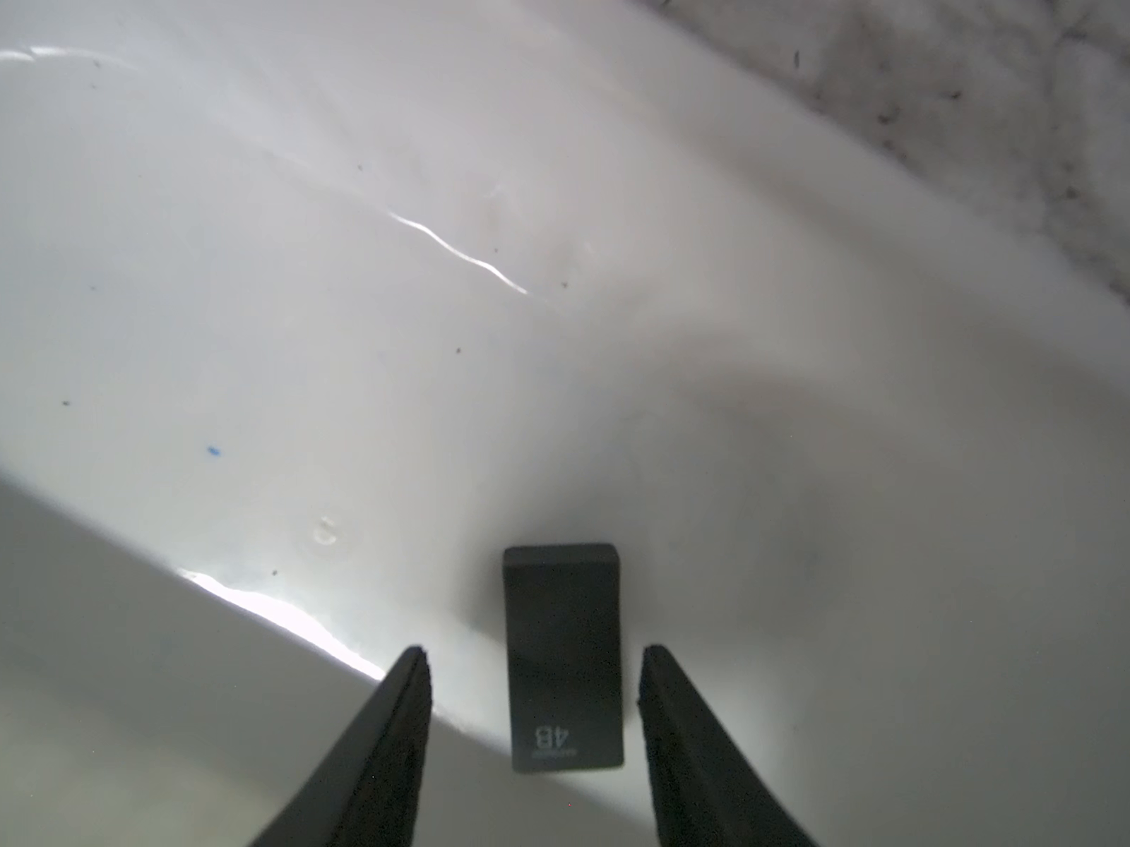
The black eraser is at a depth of 10 centimetres.
